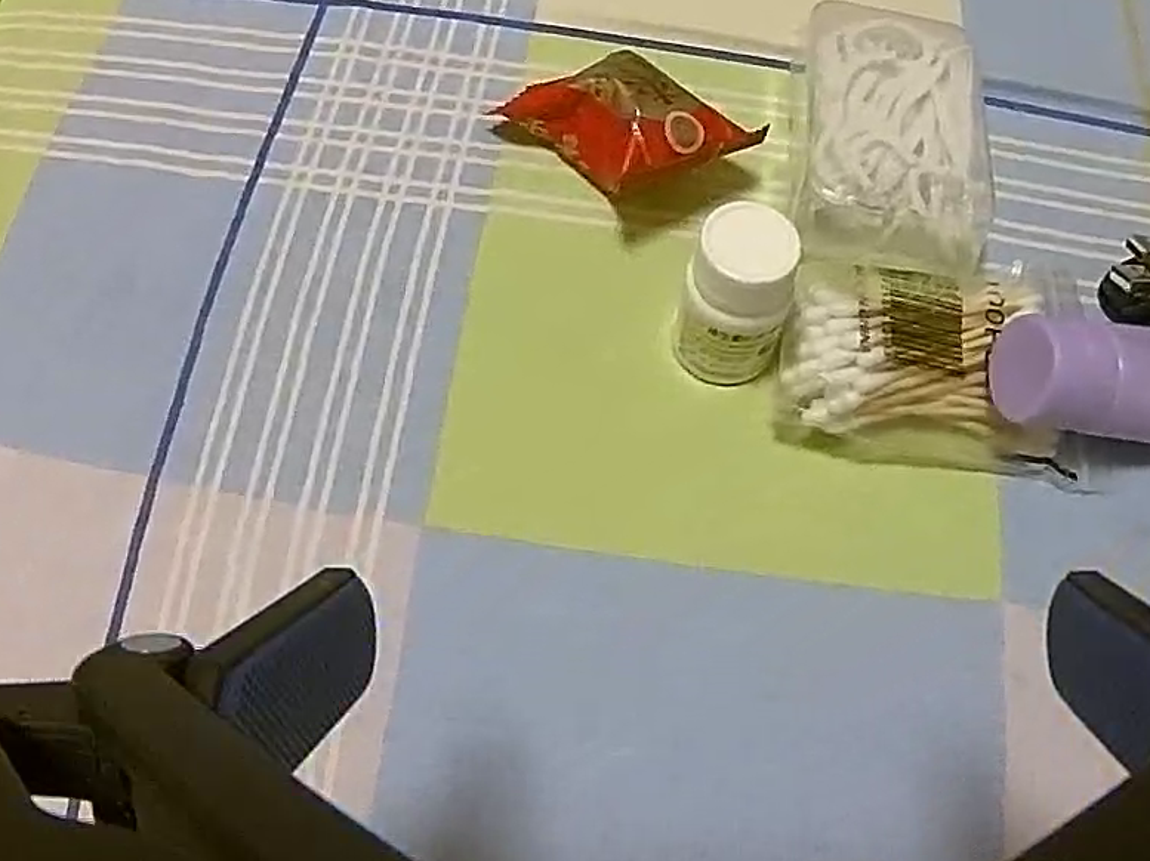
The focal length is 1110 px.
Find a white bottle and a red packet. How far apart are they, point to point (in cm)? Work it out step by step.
White bottle: at (745, 267), depth ≈ 25.9 cm
Red packet: at (622, 120), depth ≈ 30.0 cm
Difference across the image ≈ 5.3 cm
Depth difference = 30.0 - 25.9 = 4.1 cm
Distance = sqrt(difference across the image^2 + depth difference^2) = sqrt(5.3^2 + 4.1^2) = 6.7 cm
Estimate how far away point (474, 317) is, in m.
0.294
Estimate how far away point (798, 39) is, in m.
0.363
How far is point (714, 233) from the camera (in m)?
0.262
